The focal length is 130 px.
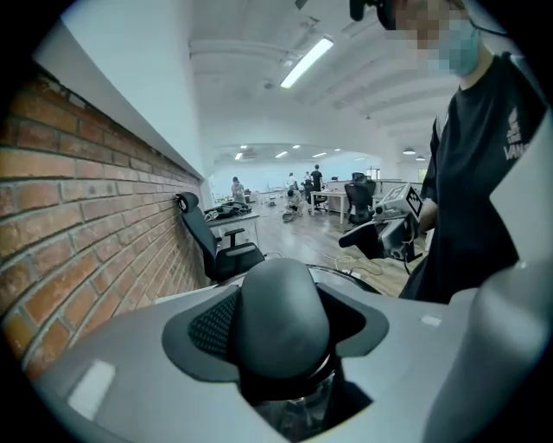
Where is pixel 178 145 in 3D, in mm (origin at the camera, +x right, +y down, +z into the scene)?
(-672, -529, 702)

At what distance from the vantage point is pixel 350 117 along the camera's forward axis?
3053 millimetres

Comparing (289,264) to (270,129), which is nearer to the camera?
(289,264)

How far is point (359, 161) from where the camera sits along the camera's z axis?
4.310m

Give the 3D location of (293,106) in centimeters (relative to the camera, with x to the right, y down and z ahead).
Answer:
(43.4, -282.4, 256.2)

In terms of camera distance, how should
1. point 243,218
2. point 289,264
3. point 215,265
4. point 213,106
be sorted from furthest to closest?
point 213,106 > point 243,218 > point 215,265 > point 289,264

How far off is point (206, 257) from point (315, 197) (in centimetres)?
383.7

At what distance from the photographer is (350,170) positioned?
14.628 ft

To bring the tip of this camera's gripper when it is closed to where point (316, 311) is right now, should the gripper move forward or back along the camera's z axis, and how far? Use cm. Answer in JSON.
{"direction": "back", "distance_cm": 2.9}

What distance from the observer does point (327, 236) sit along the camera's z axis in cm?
266.0

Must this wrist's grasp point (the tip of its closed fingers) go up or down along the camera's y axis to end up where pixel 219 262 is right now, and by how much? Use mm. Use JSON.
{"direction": "down", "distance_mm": 344}

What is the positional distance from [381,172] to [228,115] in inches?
205.68

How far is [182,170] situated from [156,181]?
0.814m

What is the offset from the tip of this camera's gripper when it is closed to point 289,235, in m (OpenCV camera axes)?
(0.300, 0.262, 2.858)

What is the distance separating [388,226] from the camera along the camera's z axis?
19.3 centimetres

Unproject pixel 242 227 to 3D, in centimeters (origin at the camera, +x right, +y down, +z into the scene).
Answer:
(-42.6, 7.5, 163.6)

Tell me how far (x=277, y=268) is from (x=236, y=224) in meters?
1.566

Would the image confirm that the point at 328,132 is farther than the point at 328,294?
Yes

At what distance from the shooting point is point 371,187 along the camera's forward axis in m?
1.917

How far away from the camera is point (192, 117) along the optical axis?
4.008ft

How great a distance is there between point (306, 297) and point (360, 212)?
2469mm

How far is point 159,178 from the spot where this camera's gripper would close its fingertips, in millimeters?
996

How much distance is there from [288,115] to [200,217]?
10.146 feet

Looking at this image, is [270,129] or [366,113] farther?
[366,113]

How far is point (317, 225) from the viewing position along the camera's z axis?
3.323 metres

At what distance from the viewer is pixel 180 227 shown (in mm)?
933

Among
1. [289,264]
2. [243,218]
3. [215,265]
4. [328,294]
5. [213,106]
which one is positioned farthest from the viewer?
[213,106]
